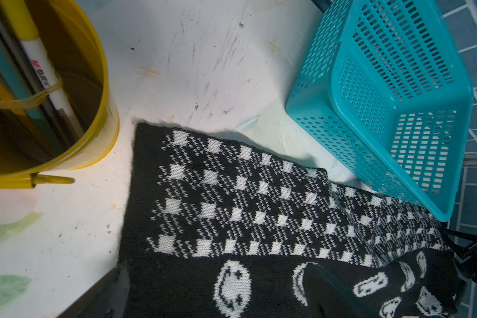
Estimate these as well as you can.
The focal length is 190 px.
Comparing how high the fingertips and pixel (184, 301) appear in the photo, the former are higher.
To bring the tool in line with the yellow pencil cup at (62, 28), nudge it left.
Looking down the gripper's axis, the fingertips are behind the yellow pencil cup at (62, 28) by 8.3 centimetres.
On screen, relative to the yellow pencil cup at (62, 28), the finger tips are lower.
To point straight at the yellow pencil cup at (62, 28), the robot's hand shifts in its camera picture up.
